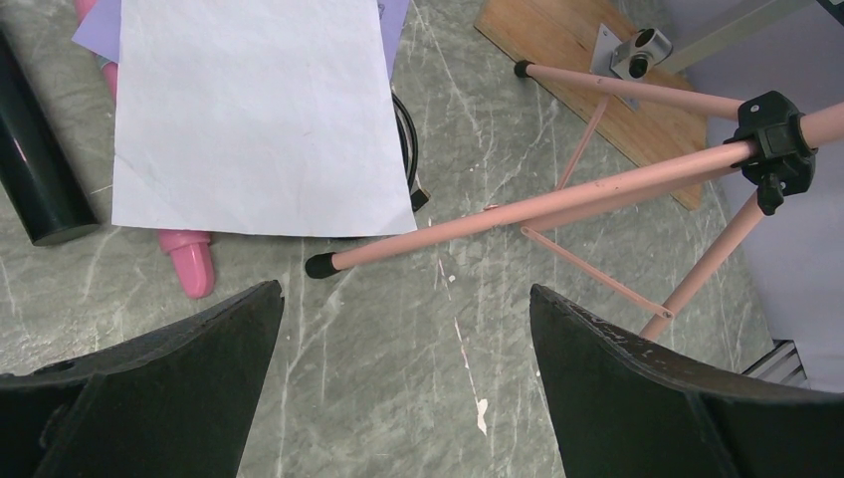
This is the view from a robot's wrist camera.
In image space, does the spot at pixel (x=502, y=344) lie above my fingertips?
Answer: Nope.
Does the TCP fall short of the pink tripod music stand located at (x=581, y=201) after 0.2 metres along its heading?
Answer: Nope.
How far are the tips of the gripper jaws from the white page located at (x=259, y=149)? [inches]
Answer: 8.6 inches.
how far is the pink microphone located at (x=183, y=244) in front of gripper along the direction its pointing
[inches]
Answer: 3.9 inches.
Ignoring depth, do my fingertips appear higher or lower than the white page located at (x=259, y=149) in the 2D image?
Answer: Lower.
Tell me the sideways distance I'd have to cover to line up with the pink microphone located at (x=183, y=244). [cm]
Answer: 15.6 centimetres to the left.
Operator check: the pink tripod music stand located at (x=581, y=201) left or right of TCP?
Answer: Right.
